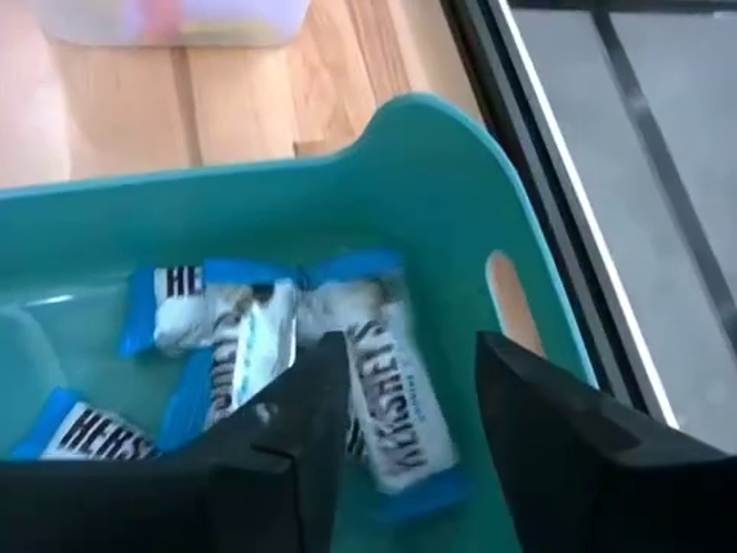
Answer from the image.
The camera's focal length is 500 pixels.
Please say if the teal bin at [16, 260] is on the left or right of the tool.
left

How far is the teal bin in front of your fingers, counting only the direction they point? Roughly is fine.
5 cm

